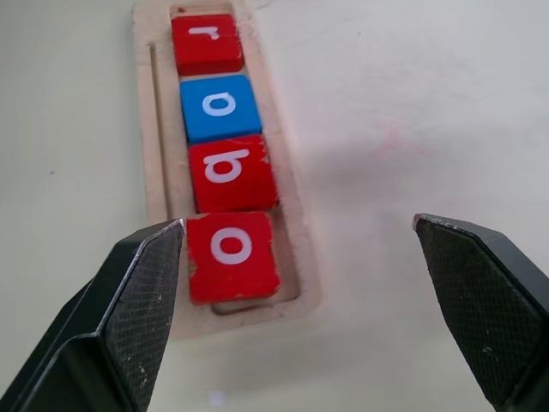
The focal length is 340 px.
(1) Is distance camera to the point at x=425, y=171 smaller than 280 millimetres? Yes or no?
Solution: yes
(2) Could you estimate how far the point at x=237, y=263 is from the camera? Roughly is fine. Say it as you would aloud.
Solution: one hundred eighteen millimetres
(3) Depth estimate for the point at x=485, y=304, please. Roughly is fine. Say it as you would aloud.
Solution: seventy millimetres
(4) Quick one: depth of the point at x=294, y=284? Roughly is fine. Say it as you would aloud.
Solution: one hundred twenty-one millimetres
